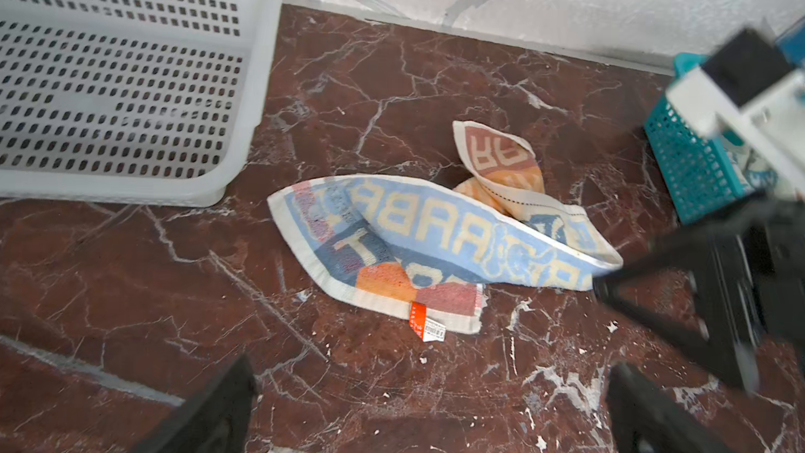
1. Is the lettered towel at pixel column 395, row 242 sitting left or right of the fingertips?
Left
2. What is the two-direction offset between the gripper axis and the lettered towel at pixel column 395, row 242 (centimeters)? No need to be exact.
Left 3 centimetres, down 12 centimetres
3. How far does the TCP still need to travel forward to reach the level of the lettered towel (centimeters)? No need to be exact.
22 centimetres
